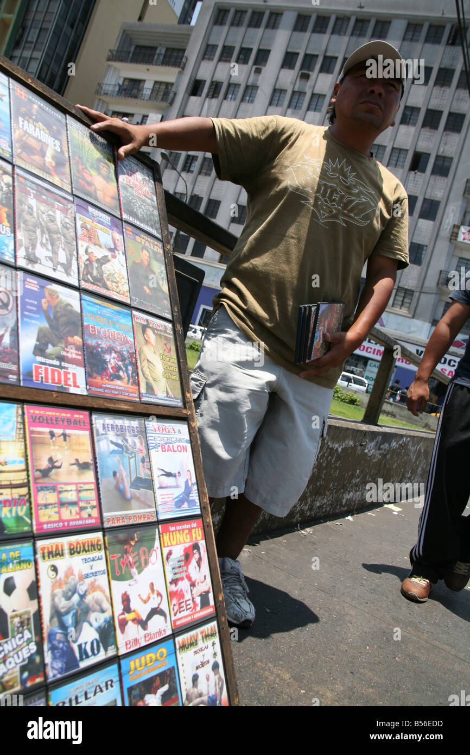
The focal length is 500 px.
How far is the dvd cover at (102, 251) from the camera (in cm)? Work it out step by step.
Edge pixels: (75, 198), (129, 303)
True size ≈ 32.7 cm
Apparent size = √((129 - 75)² + (303 - 198)²) = 118 px
Distance = focal length × true size / apparent size = 500 × 32.7 / 118 = 138.6 cm
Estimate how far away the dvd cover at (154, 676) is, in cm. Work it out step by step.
Edge pixels: (167, 640), (166, 705)
True size ≈ 13.6 cm
Apparent size = √((167 - 166)² + (705 - 640)²) = 65 px
Distance = focal length × true size / apparent size = 500 × 13.6 / 65 = 104.6 cm
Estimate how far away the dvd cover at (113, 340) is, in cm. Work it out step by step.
Edge pixels: (106, 302), (113, 398)
True size ≈ 24.7 cm
Apparent size = √((113 - 106)² + (398 - 302)²) = 96 px
Distance = focal length × true size / apparent size = 500 × 24.7 / 96 = 128.6 cm
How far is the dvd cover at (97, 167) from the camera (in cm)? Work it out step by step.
Edge pixels: (68, 117), (119, 217)
True size ≈ 33.3 cm
Apparent size = √((119 - 68)² + (217 - 117)²) = 112 px
Distance = focal length × true size / apparent size = 500 × 33.3 / 112 = 148.7 cm
